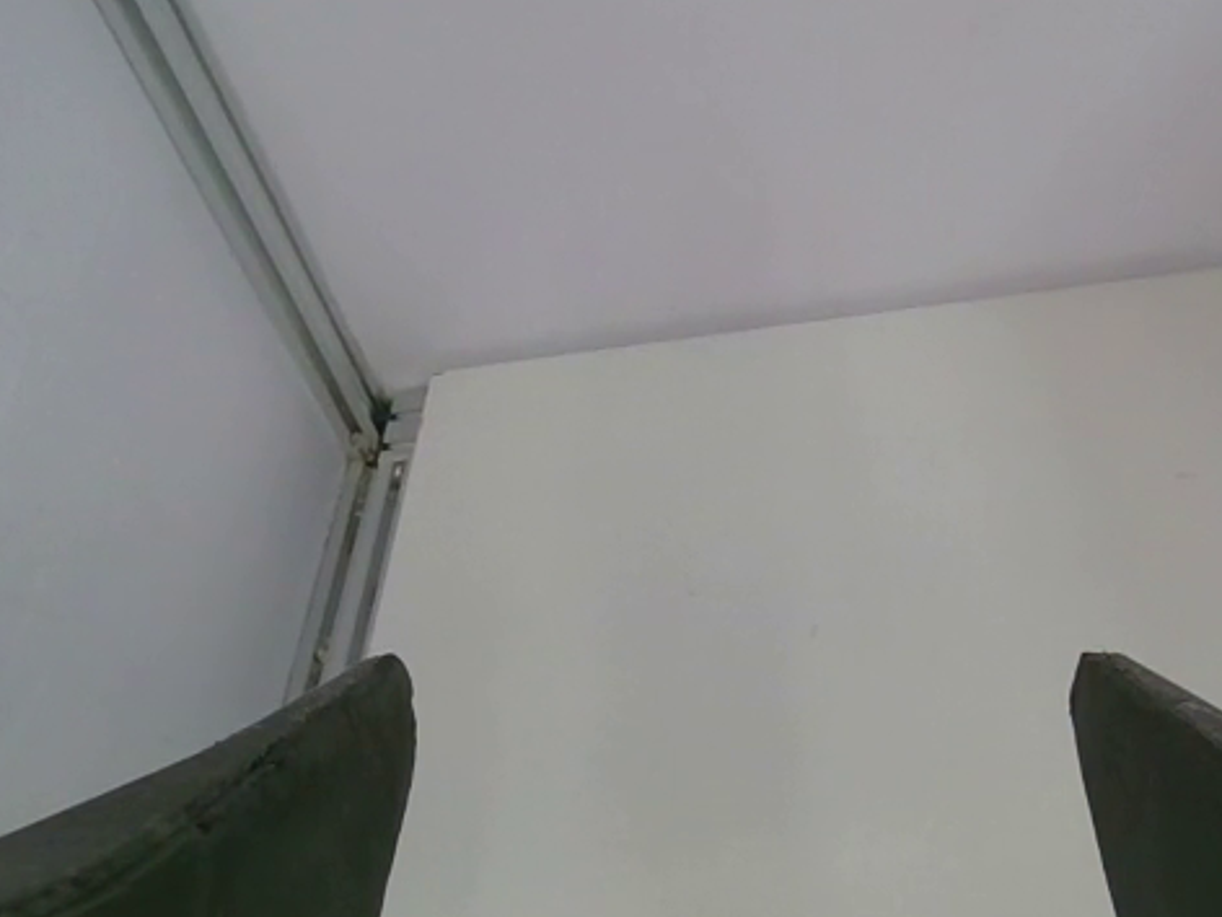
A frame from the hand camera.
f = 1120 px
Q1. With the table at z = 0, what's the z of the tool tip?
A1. 33.2 centimetres

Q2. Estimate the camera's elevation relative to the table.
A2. 45.5 centimetres

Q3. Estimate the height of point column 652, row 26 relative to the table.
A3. 20.0 centimetres

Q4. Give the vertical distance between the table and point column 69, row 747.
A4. 10.2 centimetres

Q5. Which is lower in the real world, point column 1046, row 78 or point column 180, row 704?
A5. Point column 180, row 704

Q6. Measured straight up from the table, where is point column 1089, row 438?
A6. 0.0 centimetres

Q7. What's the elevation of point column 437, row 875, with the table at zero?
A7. 0.0 centimetres

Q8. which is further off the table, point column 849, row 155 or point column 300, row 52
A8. Point column 300, row 52

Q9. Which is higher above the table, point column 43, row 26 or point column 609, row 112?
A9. Point column 43, row 26

